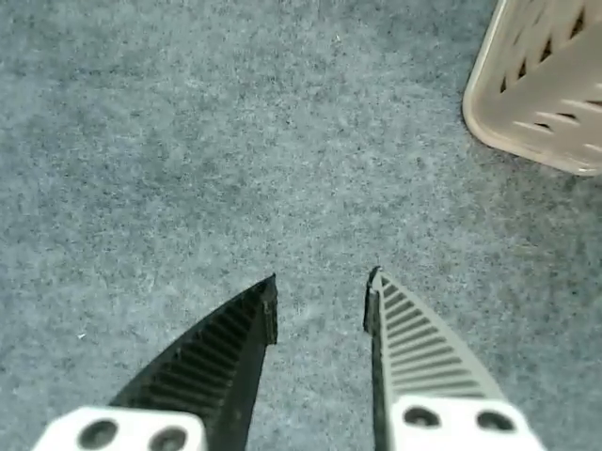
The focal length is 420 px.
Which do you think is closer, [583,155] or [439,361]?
[439,361]

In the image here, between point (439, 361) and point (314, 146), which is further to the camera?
point (314, 146)

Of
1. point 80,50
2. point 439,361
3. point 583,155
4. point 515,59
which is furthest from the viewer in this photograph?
point 80,50

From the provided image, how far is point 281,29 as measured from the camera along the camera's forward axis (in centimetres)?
18.4

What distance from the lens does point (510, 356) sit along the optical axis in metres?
0.18

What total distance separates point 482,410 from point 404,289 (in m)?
0.05

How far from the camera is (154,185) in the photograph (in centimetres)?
18.9

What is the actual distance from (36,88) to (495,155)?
204mm

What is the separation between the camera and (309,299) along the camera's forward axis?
0.609ft

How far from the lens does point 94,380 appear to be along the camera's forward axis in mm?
192

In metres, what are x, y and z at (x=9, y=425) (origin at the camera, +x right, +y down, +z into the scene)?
(-0.134, 0.093, 0.195)

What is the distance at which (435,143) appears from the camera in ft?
0.59

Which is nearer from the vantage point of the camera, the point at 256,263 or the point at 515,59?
the point at 515,59

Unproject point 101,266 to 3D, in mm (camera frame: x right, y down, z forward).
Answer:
(-89, 19, 191)

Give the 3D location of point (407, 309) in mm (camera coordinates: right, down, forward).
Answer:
(28, 22, 110)

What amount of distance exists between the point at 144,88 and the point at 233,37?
4.5cm

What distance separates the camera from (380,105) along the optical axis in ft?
0.60

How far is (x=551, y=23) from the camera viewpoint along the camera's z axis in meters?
0.12

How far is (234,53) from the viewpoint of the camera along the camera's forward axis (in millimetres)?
186

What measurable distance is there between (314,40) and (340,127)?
0.127 feet

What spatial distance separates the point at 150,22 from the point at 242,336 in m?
0.15

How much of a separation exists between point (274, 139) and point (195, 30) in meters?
0.06

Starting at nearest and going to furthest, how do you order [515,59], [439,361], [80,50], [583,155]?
1. [439,361]
2. [515,59]
3. [583,155]
4. [80,50]
